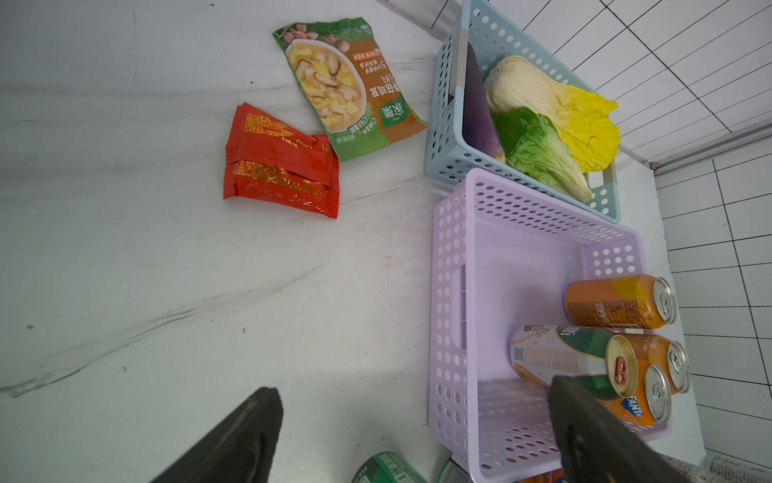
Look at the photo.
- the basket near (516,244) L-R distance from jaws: Right by 17.4 cm
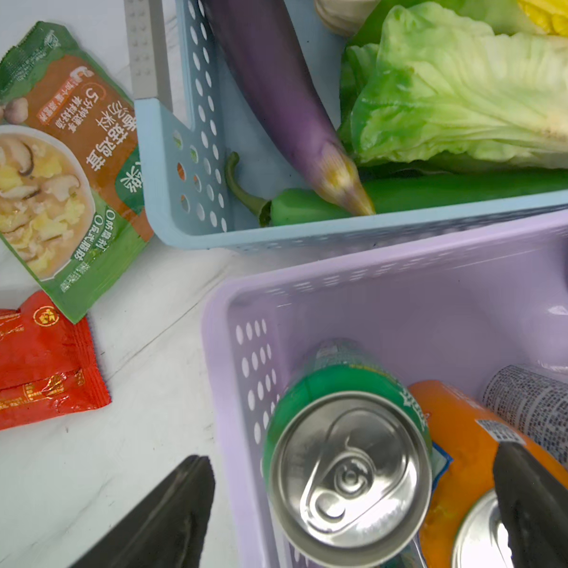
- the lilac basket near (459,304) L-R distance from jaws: Right by 8.8 cm
